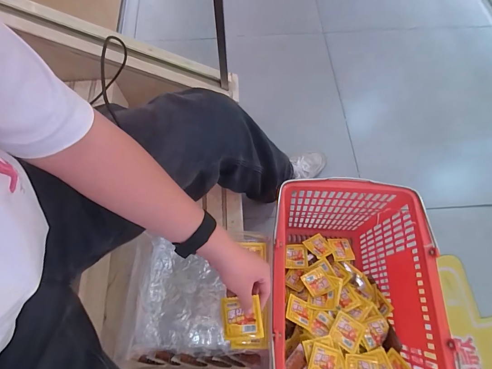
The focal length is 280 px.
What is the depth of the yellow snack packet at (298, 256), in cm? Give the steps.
Edges: (296, 244), (296, 269)
True span ≈ 7.2 cm
Span in pixels = 269 - 244 = 25 px
Depth = focal length · true span / span in pixels = 280 · 7.2 / 25 = 80.6 cm
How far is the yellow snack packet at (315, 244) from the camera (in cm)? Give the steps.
Edges: (312, 236), (324, 258)
True span ≈ 7.2 cm
Span in pixels = √((324 - 312)² + (258 - 236)²) = 25 px
Depth = focal length · true span / span in pixels = 280 · 7.2 / 25 = 80.6 cm
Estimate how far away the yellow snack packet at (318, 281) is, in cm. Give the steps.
Edges: (312, 269), (325, 293)
True span ≈ 7.3 cm
Span in pixels = √((325 - 312)² + (293 - 269)²) = 27 px
Depth = focal length · true span / span in pixels = 280 · 7.3 / 27 = 75.7 cm
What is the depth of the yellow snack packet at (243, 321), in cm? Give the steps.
Edges: (252, 295), (252, 339)
True span ≈ 7.4 cm
Span in pixels = 339 - 295 = 44 px
Depth = focal length · true span / span in pixels = 280 · 7.4 / 44 = 47.1 cm
